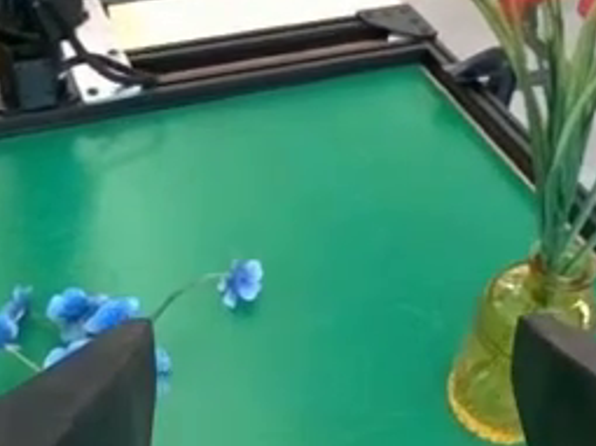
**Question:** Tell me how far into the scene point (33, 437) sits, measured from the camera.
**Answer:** 6.8 cm.

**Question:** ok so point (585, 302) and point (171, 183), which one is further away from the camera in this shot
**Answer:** Point (171, 183).

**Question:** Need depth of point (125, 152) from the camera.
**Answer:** 61.4 cm.

